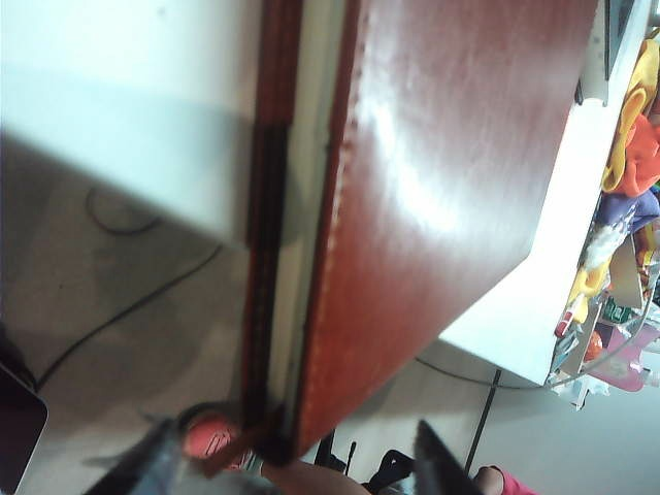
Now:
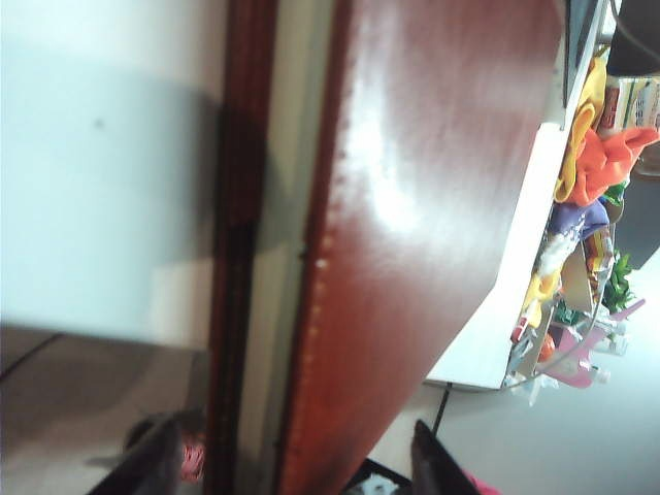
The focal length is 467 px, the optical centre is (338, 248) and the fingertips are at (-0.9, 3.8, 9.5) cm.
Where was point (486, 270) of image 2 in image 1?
[511, 241]
